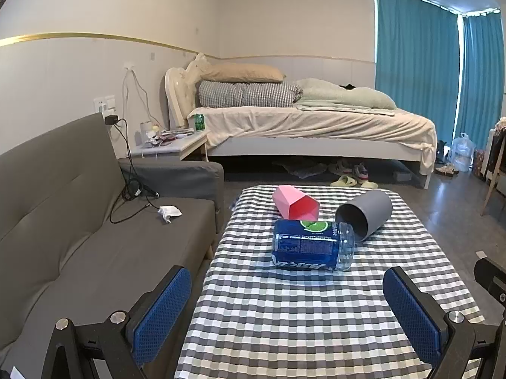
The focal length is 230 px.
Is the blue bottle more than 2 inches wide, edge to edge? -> Yes.
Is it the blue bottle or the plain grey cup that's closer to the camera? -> blue bottle
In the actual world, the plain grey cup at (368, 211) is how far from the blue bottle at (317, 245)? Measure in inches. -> 4.7
